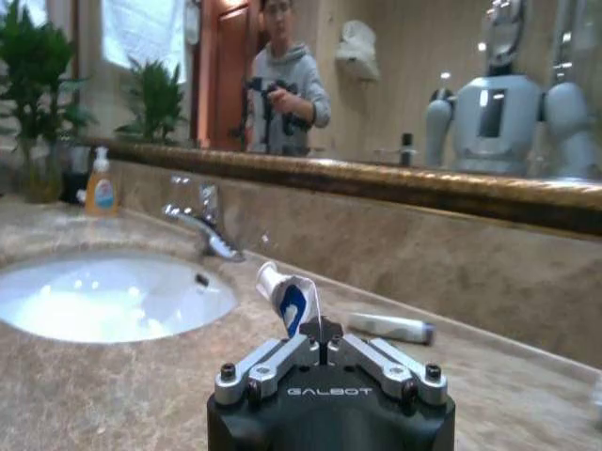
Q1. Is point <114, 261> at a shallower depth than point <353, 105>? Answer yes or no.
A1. yes

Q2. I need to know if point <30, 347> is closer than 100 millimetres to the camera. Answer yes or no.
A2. no

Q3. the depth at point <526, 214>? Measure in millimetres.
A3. 428

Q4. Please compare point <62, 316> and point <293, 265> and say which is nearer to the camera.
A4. point <62, 316>

